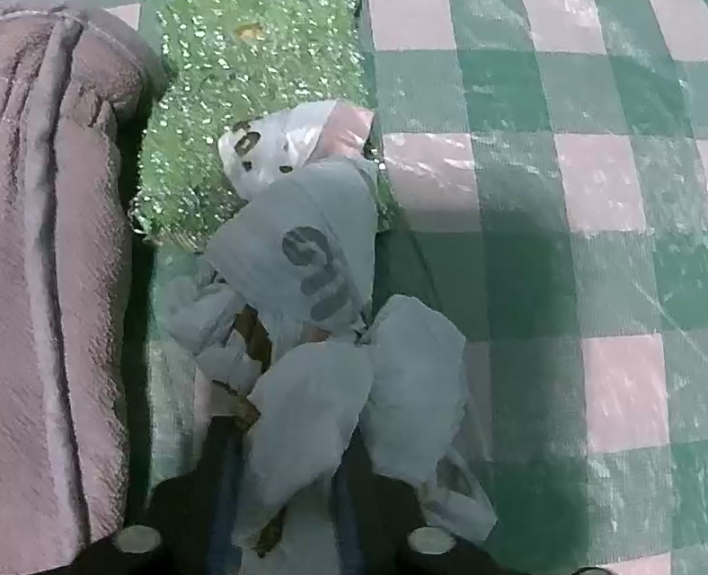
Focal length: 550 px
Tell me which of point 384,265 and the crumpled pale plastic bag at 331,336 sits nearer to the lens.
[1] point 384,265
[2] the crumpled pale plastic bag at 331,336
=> [2] the crumpled pale plastic bag at 331,336
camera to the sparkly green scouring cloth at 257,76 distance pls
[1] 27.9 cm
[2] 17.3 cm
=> [2] 17.3 cm
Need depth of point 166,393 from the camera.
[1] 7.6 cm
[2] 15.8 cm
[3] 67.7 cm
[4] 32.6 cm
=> [2] 15.8 cm
